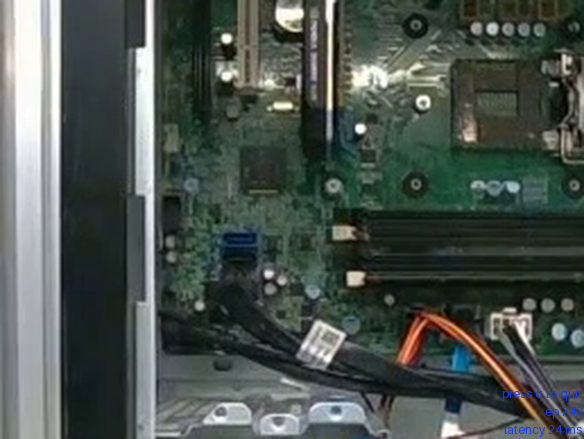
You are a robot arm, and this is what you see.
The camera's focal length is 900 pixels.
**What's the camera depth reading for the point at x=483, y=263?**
Approximately 0.410 meters.

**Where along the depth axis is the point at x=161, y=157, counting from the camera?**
Approximately 0.428 meters.

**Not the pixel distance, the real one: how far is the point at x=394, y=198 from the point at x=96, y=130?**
Approximately 0.190 meters.

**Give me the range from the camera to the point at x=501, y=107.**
Approximately 0.430 meters.

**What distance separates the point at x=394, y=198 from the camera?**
Approximately 0.426 meters.

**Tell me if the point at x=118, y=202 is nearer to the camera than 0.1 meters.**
No.

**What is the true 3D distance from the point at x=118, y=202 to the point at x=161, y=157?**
Approximately 0.162 meters.

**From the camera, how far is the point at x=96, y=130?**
Approximately 0.269 meters.

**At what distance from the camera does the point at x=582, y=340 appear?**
Approximately 0.411 meters.

